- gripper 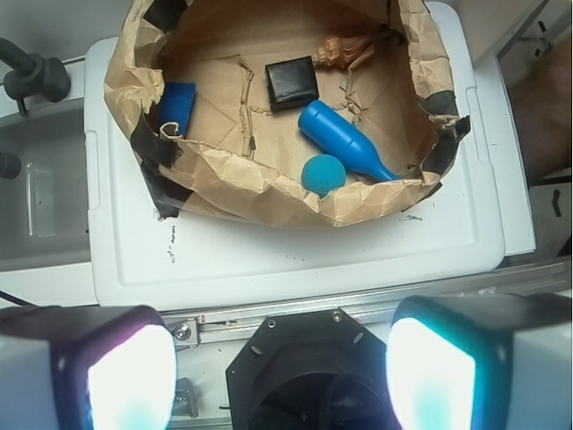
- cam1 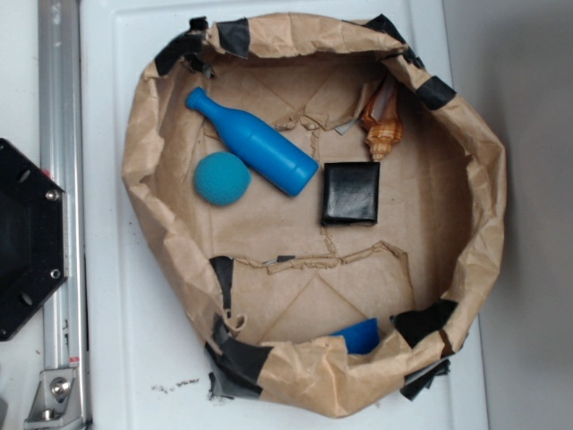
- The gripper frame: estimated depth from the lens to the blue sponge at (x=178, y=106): 284 mm
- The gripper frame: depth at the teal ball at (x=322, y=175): 267 mm
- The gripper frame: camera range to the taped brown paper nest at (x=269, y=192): 177 mm
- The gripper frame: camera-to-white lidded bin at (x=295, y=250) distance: 291 mm
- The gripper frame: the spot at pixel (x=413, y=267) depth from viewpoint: 288 mm
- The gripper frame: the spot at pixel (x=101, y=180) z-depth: 300 mm
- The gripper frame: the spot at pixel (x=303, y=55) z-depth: 306 mm
